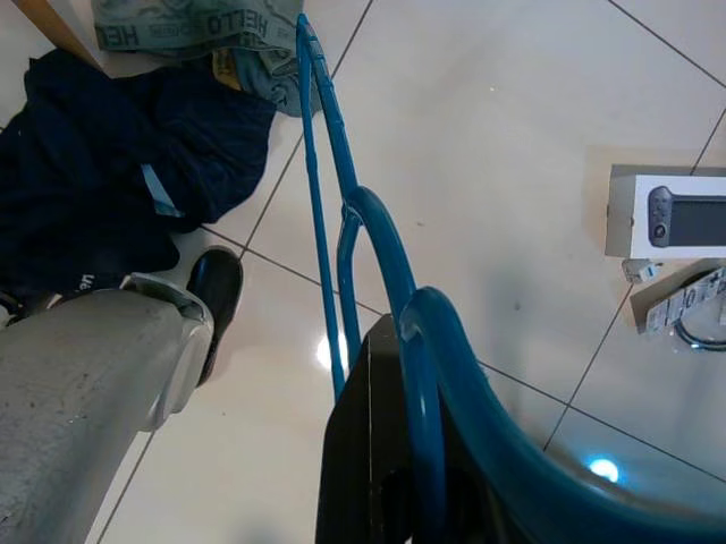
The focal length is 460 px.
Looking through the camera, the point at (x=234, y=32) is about 56.0 centimetres away.
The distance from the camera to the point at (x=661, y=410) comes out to 80.8 centimetres.
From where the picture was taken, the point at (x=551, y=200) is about 71.6 centimetres away.
